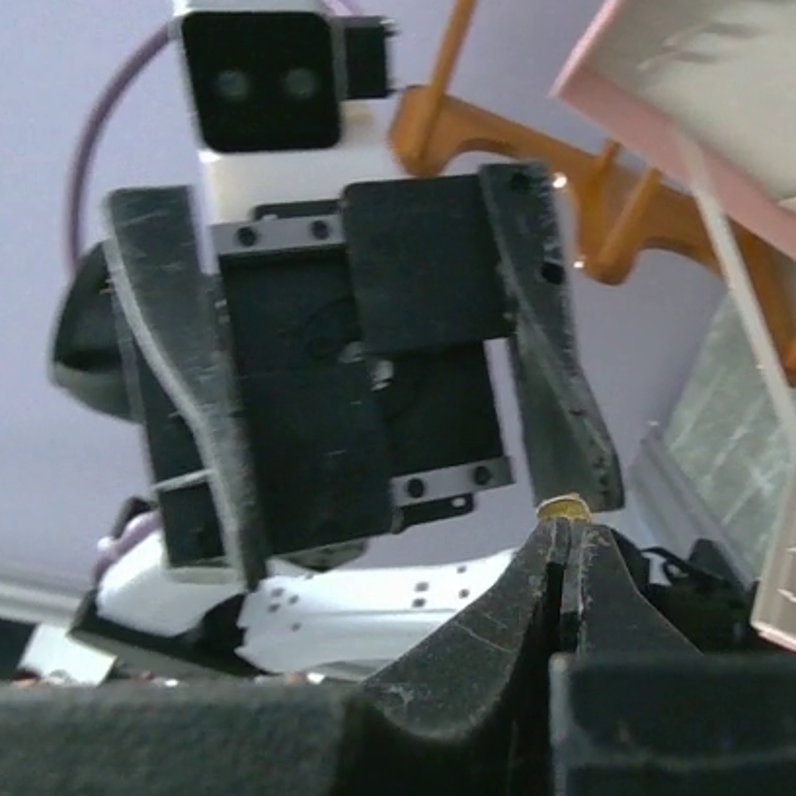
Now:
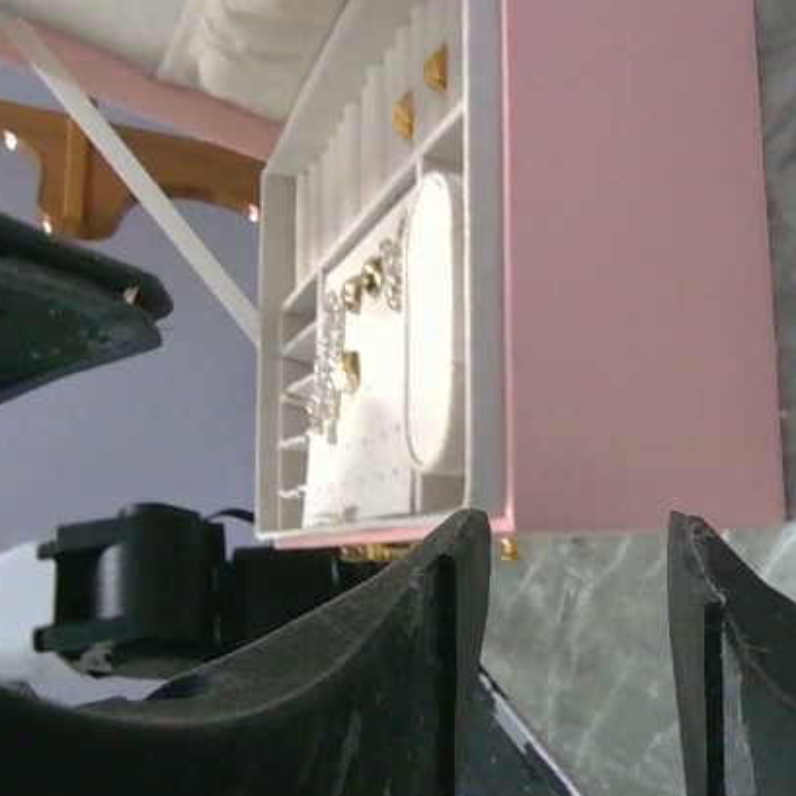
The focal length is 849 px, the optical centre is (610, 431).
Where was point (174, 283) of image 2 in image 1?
[612, 303]
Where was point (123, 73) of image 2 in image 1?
[750, 193]
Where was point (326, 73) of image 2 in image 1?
out of view
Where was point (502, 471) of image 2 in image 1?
out of view
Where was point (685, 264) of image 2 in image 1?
out of view
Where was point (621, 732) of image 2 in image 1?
out of view
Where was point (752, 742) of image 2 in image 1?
on the gripper
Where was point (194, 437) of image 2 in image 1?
hidden
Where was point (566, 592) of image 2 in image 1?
out of view
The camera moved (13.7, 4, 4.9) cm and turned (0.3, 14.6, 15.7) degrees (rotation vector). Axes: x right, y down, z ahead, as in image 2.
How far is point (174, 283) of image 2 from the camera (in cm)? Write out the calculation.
In image 1: (612, 303)
Lens distortion: small
With the camera's turn undone = (612, 303) rotated by (-0.3, -14.6, -15.7) degrees = (358, 337)
Disparity in x = 358 - 174 = 184 px
Pixels from centre = 358 - 610 = -252 px
Depth = (focal length × move right - pixels from centre × move ahead) / disparity = (849 × 13.7 - (-252) × 4.9) / 184 = (11631.3 - (-1234.8)) / 184 = 12866.1 / 184 = 69.9 cm
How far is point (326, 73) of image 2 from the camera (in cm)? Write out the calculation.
In image 1: out of view, so can't triangulate
Estimated depth ≈ 31.0 cm
